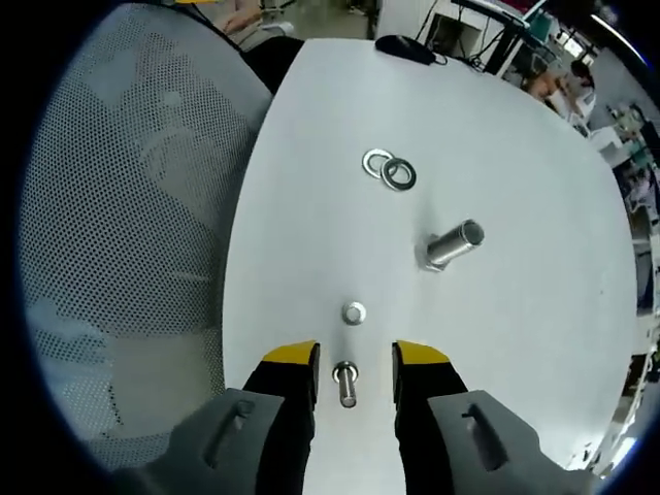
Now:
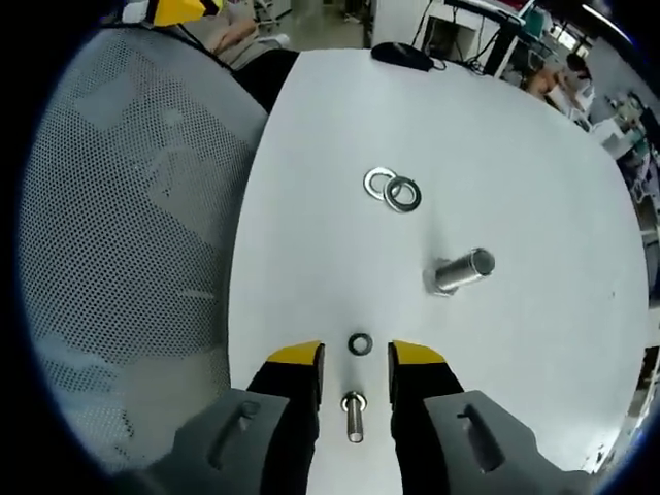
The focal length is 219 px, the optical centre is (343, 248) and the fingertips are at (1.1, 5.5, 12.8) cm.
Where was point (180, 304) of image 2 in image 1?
[174, 288]
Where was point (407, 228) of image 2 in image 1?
[402, 206]
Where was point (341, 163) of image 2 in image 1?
[341, 144]
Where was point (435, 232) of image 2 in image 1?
[429, 210]
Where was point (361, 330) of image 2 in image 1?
[354, 299]
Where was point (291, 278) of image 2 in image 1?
[287, 254]
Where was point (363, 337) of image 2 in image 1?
[355, 306]
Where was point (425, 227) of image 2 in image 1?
[419, 205]
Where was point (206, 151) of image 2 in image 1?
[207, 130]
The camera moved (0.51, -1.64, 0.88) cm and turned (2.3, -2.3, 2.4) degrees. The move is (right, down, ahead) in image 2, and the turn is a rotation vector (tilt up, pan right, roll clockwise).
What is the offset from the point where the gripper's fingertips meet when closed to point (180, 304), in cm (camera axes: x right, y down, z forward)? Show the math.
In image 1: (174, 288)
Lens distortion: too large to triangulate
Estimated depth ≈ 15.9 cm
Right of the camera ≈ -15.3 cm
Down from the camera ≈ 5.3 cm
Offset = (right, down, depth) − fingertips = (-15.3, 5.3, 15.9) − (1.1, 5.5, 12.8) = (-16.4, -0.2, 3.1) cm
Is that point where the fingertips would close? no
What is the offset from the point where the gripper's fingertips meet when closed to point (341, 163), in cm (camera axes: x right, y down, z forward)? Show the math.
In image 1: (341, 144)
Lens distortion: small
Corrected for the turn = (341, 144) rotated by (-2.3, 2.3, -2.4) degrees = (346, 155)
Parallax in y = 155 − 163 = -8 px, too small to triangulate
Estimated depth ≈ 21.1 cm
Right of the camera ≈ -0.1 cm
Down from the camera ≈ -8.6 cm
Offset = (right, down, depth) − fingertips = (-0.1, -8.6, 21.1) − (1.1, 5.5, 12.8) = (-1.2, -14.1, 8.3) cm
Is that point where the fingertips would close? no
